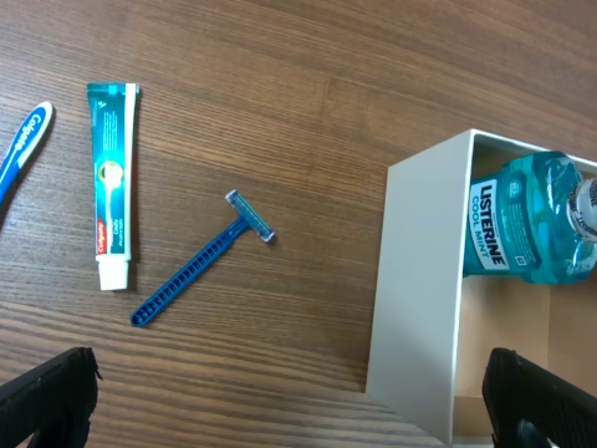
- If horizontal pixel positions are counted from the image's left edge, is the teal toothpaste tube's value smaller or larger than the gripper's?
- Smaller.
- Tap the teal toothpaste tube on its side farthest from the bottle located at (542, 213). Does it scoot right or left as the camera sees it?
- Right.
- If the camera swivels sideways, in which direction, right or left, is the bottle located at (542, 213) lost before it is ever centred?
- Left.
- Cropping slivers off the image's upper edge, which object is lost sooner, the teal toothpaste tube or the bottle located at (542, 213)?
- The teal toothpaste tube.
